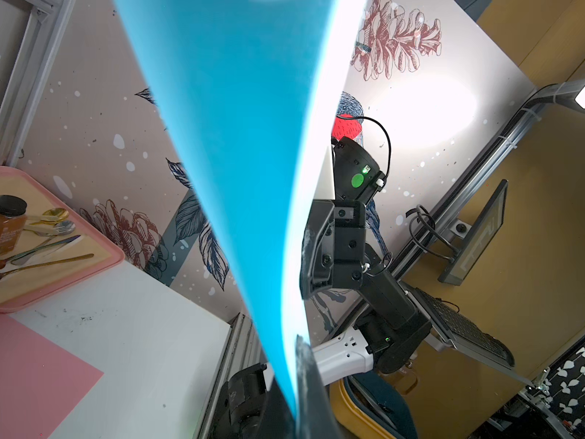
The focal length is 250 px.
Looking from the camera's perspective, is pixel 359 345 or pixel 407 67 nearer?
pixel 359 345

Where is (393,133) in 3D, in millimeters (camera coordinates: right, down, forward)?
(257, -204, 621)

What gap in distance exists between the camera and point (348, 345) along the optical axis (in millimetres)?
398

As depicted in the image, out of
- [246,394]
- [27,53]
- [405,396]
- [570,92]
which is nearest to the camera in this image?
[246,394]

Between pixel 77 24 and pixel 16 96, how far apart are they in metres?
0.22

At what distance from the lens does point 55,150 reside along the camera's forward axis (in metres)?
0.64

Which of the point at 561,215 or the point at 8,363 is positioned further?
the point at 561,215

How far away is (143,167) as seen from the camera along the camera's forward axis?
64.8 cm

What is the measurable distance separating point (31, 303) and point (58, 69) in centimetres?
50.7

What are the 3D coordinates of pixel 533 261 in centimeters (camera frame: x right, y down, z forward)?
(73.6, 12.0, 74.9)

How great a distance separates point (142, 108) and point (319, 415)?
0.73 meters

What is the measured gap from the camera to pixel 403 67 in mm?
579

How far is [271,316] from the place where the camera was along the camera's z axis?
5.9 centimetres

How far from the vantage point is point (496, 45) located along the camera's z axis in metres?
0.57

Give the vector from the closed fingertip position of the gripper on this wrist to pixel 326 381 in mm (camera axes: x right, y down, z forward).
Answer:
(53, 189, 296)

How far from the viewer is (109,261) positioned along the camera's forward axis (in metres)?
0.61

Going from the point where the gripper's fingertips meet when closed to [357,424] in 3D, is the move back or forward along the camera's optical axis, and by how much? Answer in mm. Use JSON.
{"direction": "back", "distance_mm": 34}

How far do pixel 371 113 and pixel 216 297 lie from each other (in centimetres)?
65.3

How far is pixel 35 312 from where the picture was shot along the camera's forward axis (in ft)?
1.45

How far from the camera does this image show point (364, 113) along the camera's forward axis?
61.0 centimetres

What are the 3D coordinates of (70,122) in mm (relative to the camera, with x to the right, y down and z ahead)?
(-560, -229, 619)

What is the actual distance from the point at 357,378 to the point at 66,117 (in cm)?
103.6

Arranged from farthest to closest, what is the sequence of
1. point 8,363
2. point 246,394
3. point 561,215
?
point 561,215, point 8,363, point 246,394

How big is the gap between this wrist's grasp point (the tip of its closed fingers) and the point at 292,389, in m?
0.04

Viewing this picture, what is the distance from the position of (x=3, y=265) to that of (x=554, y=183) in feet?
4.29

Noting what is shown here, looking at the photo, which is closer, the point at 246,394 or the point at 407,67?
the point at 246,394

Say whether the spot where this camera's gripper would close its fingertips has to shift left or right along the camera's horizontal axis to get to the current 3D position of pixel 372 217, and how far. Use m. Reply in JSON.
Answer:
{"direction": "right", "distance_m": 0.222}
